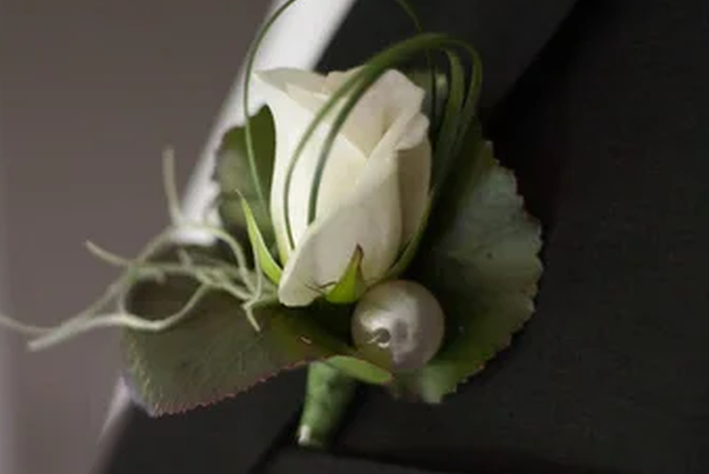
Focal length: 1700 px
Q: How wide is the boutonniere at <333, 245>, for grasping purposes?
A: Approximately 109 mm
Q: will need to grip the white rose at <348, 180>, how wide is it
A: Approximately 33 mm
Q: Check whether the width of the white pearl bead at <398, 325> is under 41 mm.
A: Yes
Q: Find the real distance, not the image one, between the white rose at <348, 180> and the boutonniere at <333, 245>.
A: Approximately 14 mm
